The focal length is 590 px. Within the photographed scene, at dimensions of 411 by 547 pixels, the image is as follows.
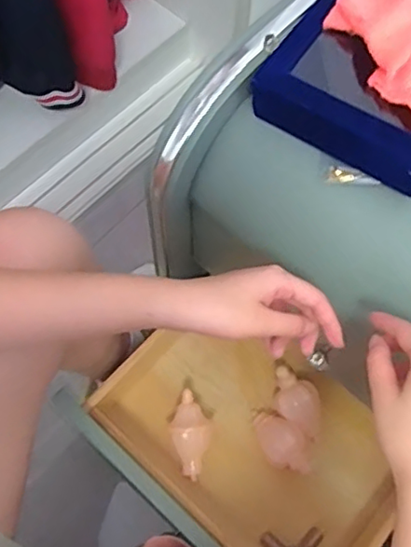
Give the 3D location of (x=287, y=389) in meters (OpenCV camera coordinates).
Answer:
(0.098, 0.137, 0.706)

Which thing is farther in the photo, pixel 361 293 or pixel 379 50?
pixel 361 293

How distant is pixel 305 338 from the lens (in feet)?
1.490

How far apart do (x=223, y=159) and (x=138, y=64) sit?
1.879 feet

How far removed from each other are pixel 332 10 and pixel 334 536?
1.797ft

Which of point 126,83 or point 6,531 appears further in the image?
point 126,83

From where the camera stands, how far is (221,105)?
1.665ft

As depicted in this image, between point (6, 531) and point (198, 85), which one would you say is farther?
point (6, 531)

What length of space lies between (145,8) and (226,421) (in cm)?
73.7

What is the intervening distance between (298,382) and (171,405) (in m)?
0.158

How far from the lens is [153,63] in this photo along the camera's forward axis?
104.0 cm

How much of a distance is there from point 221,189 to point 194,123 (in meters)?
0.071

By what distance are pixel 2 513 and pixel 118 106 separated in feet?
2.327

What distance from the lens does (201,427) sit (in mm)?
678

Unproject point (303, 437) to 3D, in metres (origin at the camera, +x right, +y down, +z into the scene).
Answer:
(0.113, 0.188, 0.688)

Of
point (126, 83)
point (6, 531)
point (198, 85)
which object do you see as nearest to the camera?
point (198, 85)

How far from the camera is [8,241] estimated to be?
455 mm

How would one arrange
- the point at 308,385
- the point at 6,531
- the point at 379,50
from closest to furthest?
the point at 379,50 → the point at 6,531 → the point at 308,385

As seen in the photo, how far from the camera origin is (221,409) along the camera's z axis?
2.422ft

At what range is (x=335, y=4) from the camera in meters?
0.468

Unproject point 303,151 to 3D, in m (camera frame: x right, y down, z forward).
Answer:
(0.086, -0.107, 0.512)

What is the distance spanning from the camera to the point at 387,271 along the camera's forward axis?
0.526 metres

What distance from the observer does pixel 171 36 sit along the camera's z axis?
1.046 m
